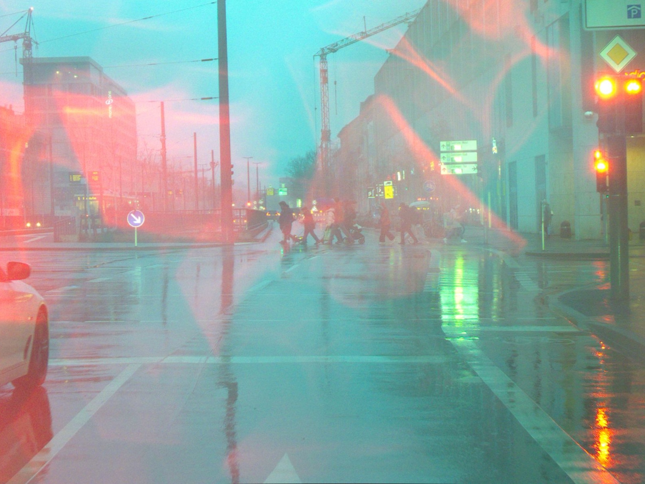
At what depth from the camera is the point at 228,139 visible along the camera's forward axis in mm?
49633

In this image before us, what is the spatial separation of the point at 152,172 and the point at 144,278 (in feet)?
12.4

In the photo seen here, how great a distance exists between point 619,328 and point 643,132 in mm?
43504

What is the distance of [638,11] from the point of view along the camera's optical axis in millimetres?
20070

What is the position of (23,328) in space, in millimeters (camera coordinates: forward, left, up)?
(10554, 2281, -653)

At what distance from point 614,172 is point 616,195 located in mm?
12097

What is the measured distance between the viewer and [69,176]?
49.1 metres

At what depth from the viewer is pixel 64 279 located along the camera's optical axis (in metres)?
49.0

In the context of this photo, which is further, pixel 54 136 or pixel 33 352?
pixel 54 136

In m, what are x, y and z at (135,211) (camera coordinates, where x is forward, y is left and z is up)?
(49.36, 6.66, 1.06)

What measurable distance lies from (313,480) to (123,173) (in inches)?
1661

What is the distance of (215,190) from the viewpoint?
4971 cm

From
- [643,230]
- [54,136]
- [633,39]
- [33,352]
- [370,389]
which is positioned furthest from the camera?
[370,389]

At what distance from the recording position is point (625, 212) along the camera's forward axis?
60.5m

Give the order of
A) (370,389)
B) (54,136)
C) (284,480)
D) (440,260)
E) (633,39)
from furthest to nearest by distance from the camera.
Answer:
(440,260)
(370,389)
(54,136)
(633,39)
(284,480)

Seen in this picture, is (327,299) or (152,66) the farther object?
(327,299)

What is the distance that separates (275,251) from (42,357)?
126 feet

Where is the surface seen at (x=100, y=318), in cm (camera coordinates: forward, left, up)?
(4917, 788, -270)

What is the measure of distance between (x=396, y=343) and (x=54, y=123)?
2392cm

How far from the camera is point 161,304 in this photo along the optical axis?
1947 inches

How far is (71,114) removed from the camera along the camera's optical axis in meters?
48.8

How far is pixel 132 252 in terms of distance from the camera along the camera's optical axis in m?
49.4

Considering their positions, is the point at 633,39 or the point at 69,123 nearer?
the point at 633,39
